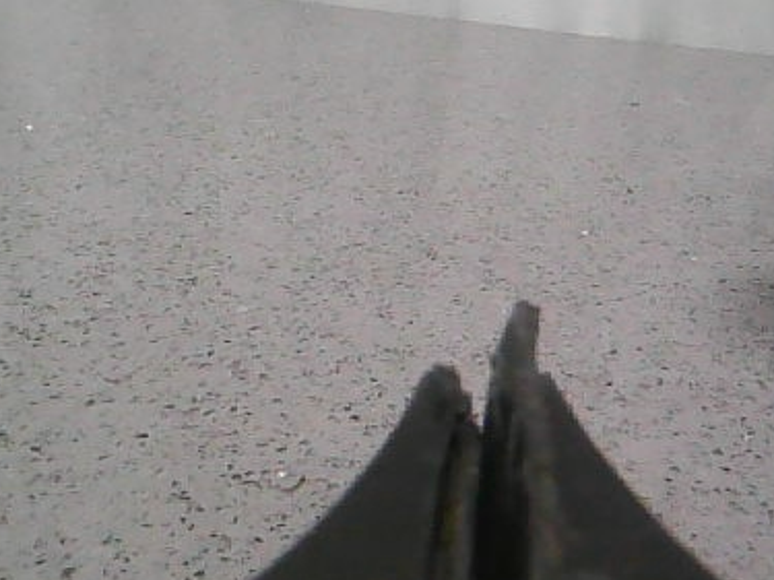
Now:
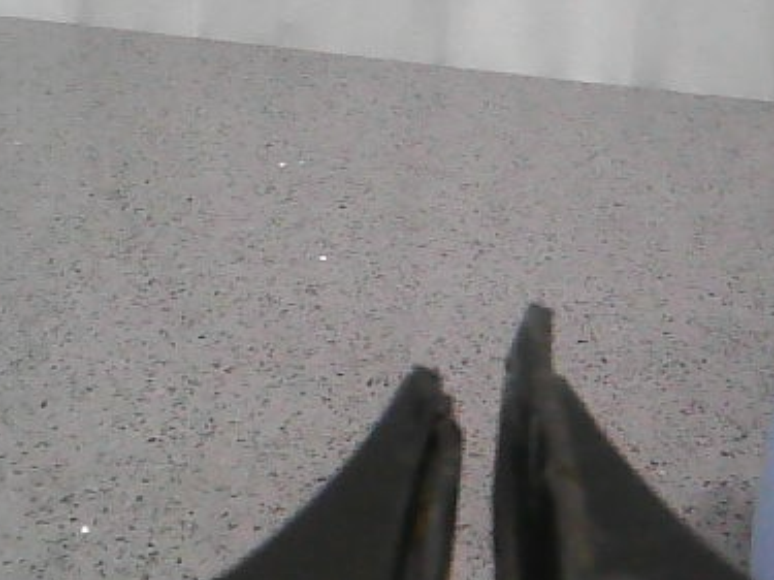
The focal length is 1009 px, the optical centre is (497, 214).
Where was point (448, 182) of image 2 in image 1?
[468, 85]
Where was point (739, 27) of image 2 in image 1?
out of view
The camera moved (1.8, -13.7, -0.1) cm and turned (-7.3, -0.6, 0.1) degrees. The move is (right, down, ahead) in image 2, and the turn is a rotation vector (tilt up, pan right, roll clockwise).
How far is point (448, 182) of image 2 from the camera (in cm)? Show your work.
Match in image 1: (468, 85)
Lens distortion: small
Without the rotation = (468, 85) rotated by (7.3, 0.6, -0.1) degrees = (478, -48)
Shift in y = -48 - 182 = -230 px
Pixels from centre = -48 - 214 = -262 px
Depth = (focal length * move down - pixels from centre * move ahead) / shift = (1009 * (-13.7) - (-262) * (-0.1)) / (-230) = (-13823.3 - 26.2) / (-230) = -13849.5 / (-230) = 60.2 cm
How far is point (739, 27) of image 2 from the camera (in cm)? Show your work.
Match in image 1: out of view, so can't triangulate
Depth ~ 74.3 cm
